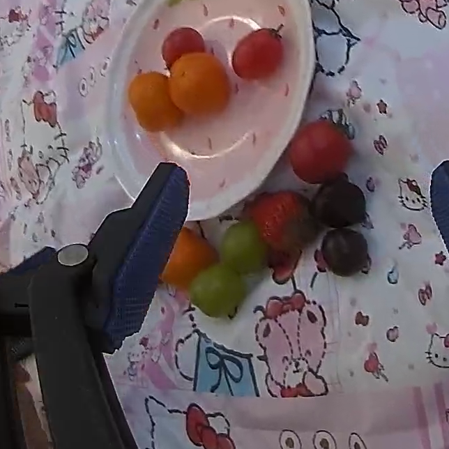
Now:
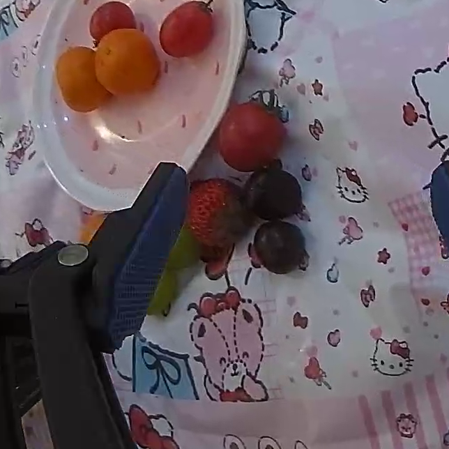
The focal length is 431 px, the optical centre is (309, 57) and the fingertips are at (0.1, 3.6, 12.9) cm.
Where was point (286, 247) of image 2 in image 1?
[350, 252]
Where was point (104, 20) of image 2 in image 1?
[176, 45]
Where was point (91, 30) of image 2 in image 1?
[163, 54]
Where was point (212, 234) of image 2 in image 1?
[282, 241]
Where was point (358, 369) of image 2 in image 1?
[413, 363]
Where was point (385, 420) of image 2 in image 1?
[435, 411]
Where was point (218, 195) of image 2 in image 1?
[289, 205]
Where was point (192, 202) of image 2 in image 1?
[263, 212]
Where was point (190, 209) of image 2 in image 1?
[260, 218]
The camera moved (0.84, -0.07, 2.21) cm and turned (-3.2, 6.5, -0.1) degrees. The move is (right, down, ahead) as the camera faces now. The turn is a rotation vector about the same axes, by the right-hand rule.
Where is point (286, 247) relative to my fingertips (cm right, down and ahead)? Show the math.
Same point in image 1: (350, 252)
Lens distortion: too large to triangulate
Depth ≈ 18.2 cm
Right of the camera ≈ -1.0 cm
Down from the camera ≈ 8.6 cm
From the fingertips = (right, down, depth) − fingertips = (-1.0, 8.6, 18.2) − (0.1, 3.6, 12.9) = (-1.1, 5.0, 5.3) cm
Would the fingertips close on that exact spot? no
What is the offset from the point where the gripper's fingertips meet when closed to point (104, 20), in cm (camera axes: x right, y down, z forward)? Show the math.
Same point in image 1: (176, 45)
Lens distortion: too large to triangulate
Depth ≈ 26.5 cm
Right of the camera ≈ -13.7 cm
Down from the camera ≈ -2.5 cm
From the fingertips = (right, down, depth) − fingertips = (-13.7, -2.5, 26.5) − (0.1, 3.6, 12.9) = (-13.8, -6.1, 13.6) cm
Would the fingertips close on that exact spot? no
